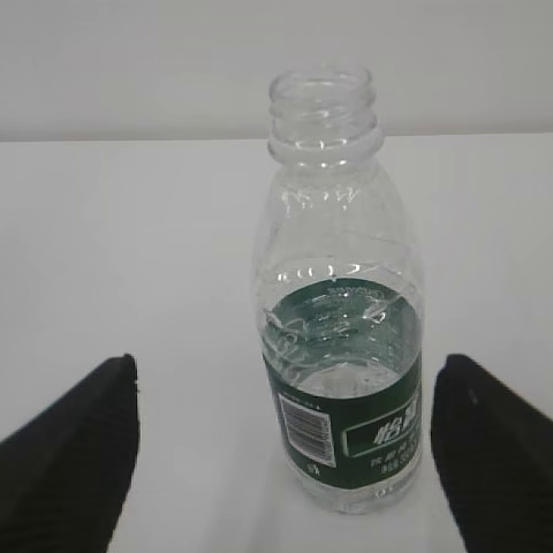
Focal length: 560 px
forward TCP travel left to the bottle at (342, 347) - 5.3 centimetres
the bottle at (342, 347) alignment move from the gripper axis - 2.1 centimetres right, 2.9 centimetres down
